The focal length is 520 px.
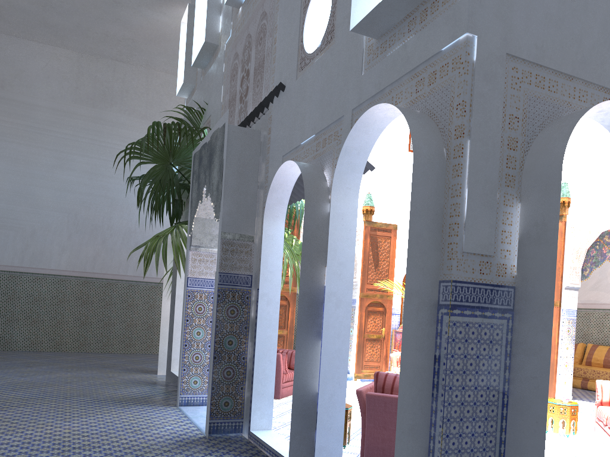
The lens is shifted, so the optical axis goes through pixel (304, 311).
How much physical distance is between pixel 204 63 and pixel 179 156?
1.16 meters

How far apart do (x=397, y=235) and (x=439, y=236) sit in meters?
6.68

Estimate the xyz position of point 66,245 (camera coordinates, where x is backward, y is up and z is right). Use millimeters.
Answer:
(-9001, 1129, -4115)

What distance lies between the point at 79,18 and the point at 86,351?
5316 mm

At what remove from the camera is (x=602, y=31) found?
215 centimetres

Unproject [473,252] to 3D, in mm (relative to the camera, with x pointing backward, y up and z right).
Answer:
(-1900, 212, 613)

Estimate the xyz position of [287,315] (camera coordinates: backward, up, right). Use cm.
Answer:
(-764, -7, -26)

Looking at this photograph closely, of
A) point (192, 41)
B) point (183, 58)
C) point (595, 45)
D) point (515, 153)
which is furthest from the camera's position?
point (183, 58)

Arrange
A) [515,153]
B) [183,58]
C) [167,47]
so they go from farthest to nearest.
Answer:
[167,47], [183,58], [515,153]

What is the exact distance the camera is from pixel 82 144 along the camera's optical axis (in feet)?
29.7

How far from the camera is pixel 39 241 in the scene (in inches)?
348

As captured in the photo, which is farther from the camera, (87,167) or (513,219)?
(87,167)

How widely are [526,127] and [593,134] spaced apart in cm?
556

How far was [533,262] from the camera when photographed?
1.92 m

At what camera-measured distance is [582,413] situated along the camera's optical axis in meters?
6.48

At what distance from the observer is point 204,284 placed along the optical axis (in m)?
4.89

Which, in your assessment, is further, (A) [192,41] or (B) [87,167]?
(B) [87,167]

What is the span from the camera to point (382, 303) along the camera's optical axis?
27.1 ft

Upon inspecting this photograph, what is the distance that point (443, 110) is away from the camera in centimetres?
197

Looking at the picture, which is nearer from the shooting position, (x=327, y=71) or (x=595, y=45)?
(x=595, y=45)

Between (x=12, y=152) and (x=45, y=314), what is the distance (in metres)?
2.73

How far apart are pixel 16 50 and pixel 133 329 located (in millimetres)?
4995

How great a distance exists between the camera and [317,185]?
9.25ft
